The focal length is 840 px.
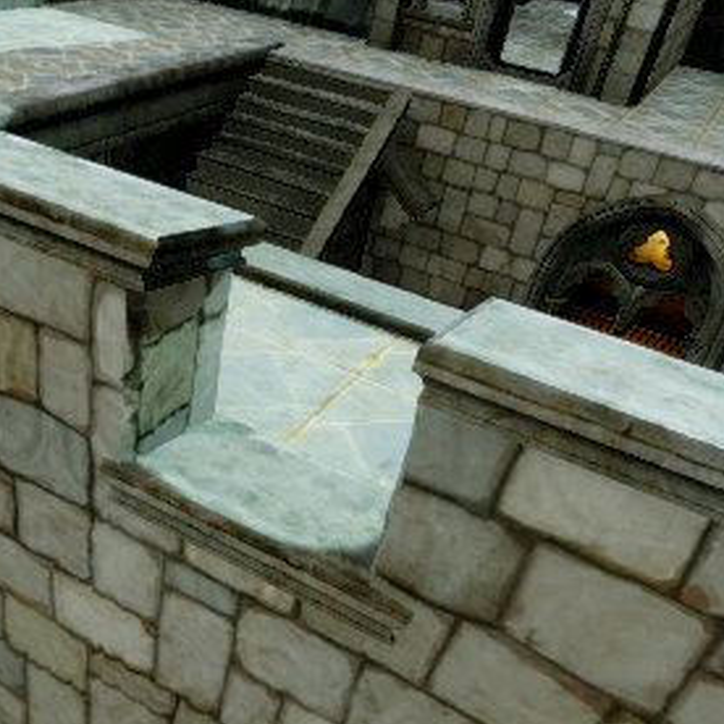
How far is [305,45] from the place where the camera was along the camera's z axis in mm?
14132

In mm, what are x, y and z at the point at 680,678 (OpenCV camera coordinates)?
(784, 809, 2205)

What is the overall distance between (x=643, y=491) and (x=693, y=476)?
11 cm

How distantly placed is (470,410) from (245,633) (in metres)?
1.27

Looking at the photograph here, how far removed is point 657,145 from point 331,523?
1041 centimetres

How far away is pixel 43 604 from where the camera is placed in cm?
331

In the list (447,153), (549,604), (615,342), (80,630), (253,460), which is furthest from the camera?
(447,153)

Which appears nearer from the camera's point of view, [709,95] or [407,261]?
[407,261]

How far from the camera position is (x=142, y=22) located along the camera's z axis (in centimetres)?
1382

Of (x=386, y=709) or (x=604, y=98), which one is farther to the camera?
(x=604, y=98)

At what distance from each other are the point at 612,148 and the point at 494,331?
34.0 feet

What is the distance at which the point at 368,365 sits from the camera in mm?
5594

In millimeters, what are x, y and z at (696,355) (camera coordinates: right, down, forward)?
(4502, 4, 12701)

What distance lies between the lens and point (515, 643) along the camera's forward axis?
2378 mm

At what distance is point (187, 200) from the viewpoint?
2.88 m

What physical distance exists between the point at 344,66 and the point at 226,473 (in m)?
11.3

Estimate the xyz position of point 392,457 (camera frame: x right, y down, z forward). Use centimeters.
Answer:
(14, 55, 476)

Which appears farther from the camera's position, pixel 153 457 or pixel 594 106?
pixel 594 106

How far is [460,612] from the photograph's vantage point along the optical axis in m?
2.40

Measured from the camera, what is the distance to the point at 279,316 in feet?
19.6

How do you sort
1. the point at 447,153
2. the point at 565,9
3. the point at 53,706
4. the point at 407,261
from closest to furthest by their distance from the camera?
the point at 53,706, the point at 447,153, the point at 407,261, the point at 565,9

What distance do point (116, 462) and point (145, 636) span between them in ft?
2.59

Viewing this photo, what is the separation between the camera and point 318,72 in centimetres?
1310
